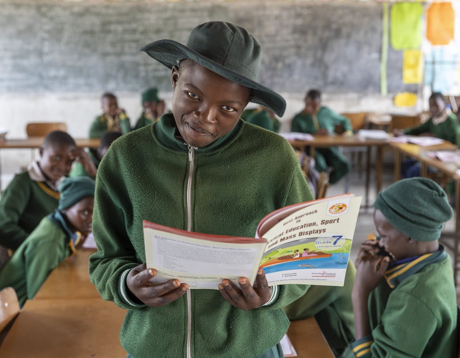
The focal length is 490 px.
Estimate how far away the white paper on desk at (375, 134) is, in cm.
532.0
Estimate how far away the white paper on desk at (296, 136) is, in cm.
522.3
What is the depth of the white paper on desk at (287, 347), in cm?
137.2
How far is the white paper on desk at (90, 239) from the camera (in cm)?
222.5
